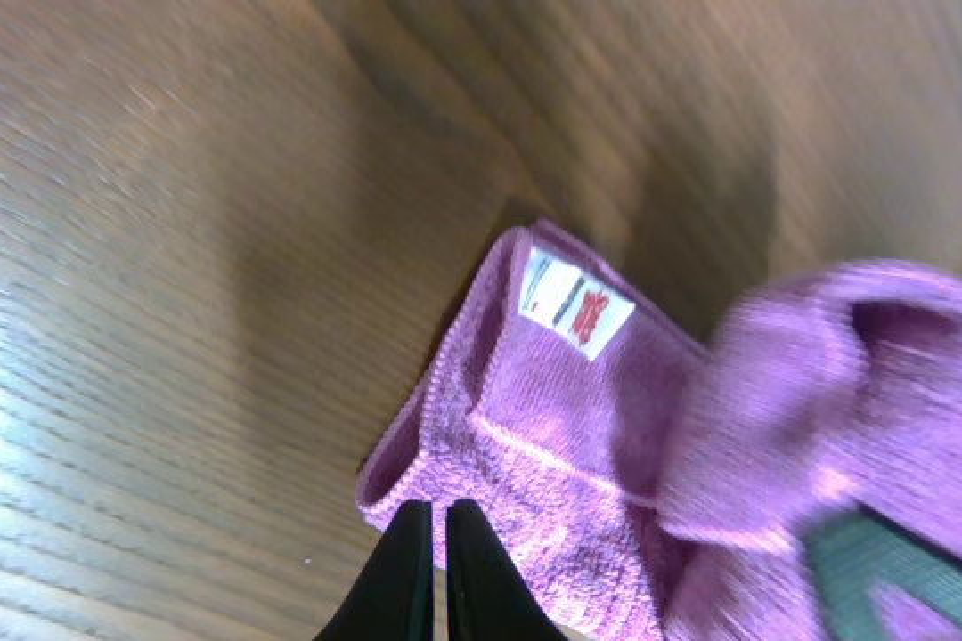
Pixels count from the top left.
**Question:** Please state whether the cloth at (804, 438) is down or up from the white tag in the image frame.
**Answer:** down

**Question:** Is the white tag less than 6 centimetres in width? (yes/no)
**Answer:** yes

**Question:** depth check: moving the white tag to the cloth at (804, 438), does it go closer to the camera or farther from it?
**Answer:** closer

**Question:** In this image, would the cloth at (804, 438) be right or left of the white tag?
**Answer:** right

